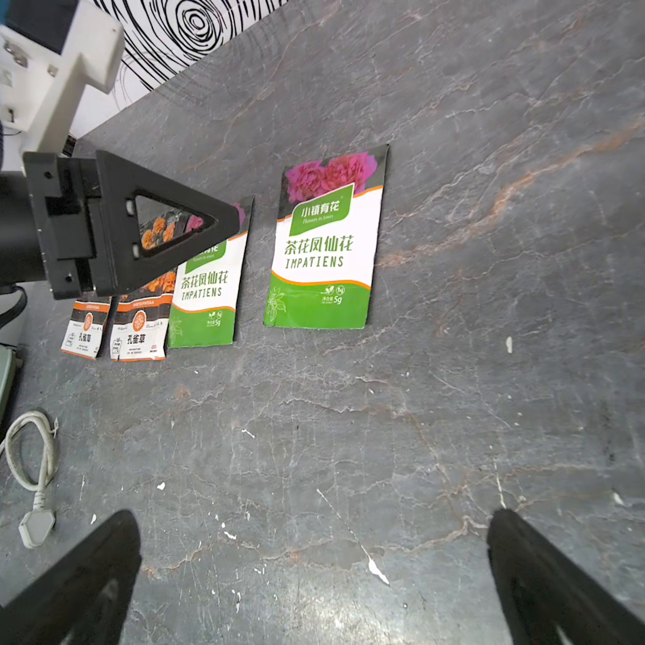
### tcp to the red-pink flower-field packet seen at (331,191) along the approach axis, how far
26.3 cm

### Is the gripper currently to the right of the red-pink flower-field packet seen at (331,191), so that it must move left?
no

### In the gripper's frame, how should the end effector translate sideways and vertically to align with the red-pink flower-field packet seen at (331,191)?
right by 1.1 cm, up by 4.2 cm

